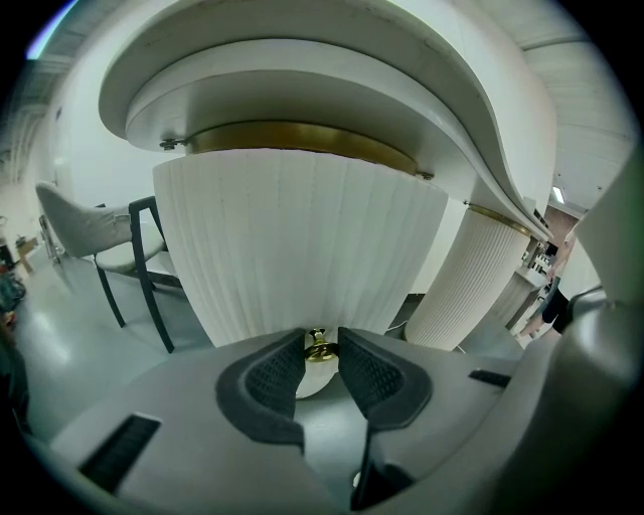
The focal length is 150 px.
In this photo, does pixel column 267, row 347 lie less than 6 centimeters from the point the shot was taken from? No.
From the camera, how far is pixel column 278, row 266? 8.5 centimeters.
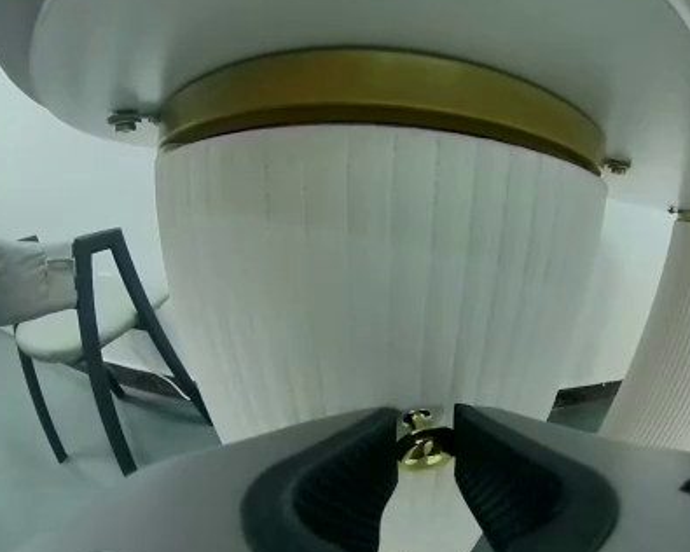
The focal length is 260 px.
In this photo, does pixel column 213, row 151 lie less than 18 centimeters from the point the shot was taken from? Yes.
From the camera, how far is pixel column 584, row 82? 6.2 centimeters.
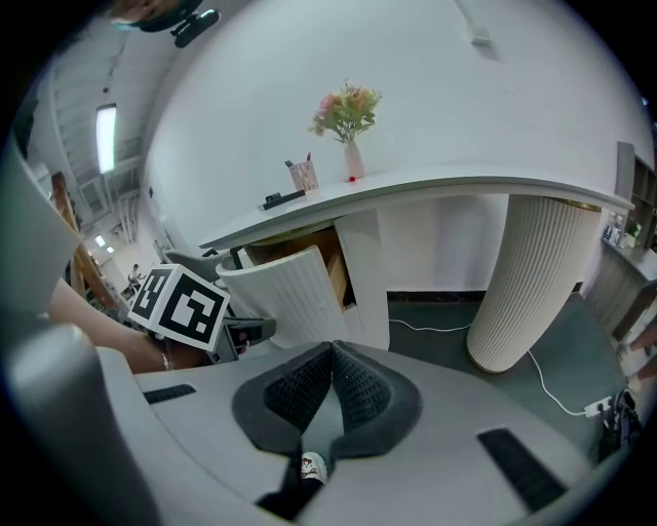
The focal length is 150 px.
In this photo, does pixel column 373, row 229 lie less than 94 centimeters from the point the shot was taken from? Yes.
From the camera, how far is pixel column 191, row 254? 191.8 centimeters.
